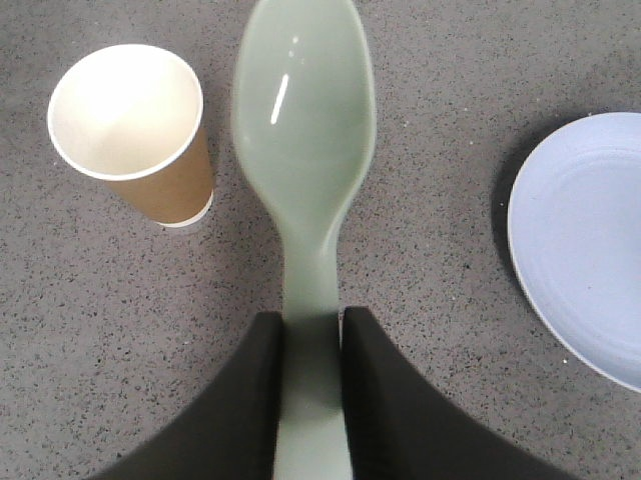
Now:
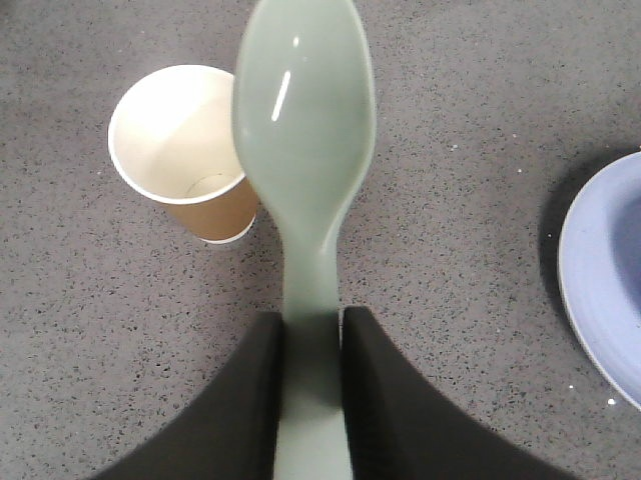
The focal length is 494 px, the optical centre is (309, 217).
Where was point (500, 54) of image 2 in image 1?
[450, 31]
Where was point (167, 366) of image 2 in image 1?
[128, 349]
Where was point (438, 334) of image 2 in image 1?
[394, 304]
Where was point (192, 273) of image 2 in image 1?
[151, 257]
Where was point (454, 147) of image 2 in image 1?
[406, 123]
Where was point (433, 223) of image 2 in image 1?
[388, 197]
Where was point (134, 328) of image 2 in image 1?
[94, 314]
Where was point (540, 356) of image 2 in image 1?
[494, 321]
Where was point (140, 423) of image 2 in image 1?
[102, 406]
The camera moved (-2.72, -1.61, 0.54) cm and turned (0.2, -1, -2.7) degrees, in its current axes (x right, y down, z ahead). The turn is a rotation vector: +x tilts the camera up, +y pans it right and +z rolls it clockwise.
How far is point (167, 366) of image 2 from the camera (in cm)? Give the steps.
In image 1: (128, 349)
Lens distortion: small
Corrected for the turn = (128, 349) rotated by (-0.2, 1, 2.7) degrees = (132, 342)
Disparity in x = 132 - 167 = -35 px
Pixels from centre = 132 - 309 = -177 px
Depth = (focal length * move right - pixels from centre * move ahead) / disparity = (494 * (-2.72) - (-177) * 0.54) / (-35) = (-1343.68 - (-95.58)) / (-35) = -1248.1 / (-35) = 35.7 cm
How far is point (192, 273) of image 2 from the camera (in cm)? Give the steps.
In image 1: (151, 257)
Lens distortion: small
Corrected for the turn = (151, 257) rotated by (-0.2, 1, 2.7) degrees = (159, 251)
Disparity in x = 159 - 192 = -33 px
Pixels from centre = 159 - 309 = -150 px
Depth = (focal length * move right - pixels from centre * move ahead) / disparity = (494 * (-2.72) - (-150) * 0.54) / (-33) = (-1343.68 - (-81)) / (-33) = -1262.68 / (-33) = 38.3 cm
